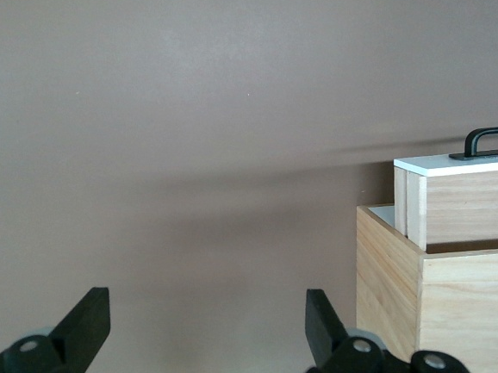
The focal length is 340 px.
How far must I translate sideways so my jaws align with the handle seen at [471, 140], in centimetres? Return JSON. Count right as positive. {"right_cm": 31.9}
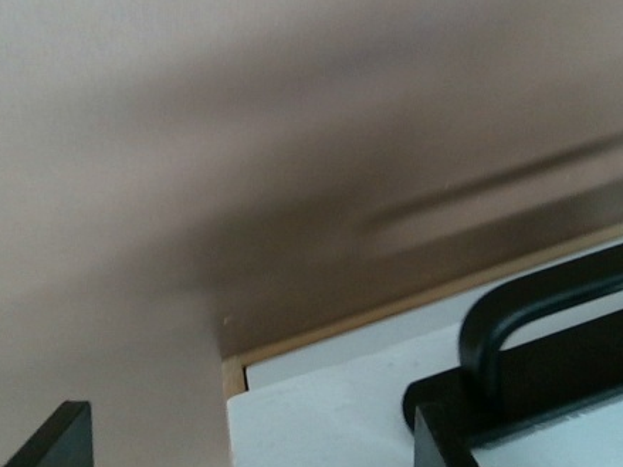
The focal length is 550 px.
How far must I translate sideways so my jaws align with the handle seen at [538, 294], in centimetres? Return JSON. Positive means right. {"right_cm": 8.8}
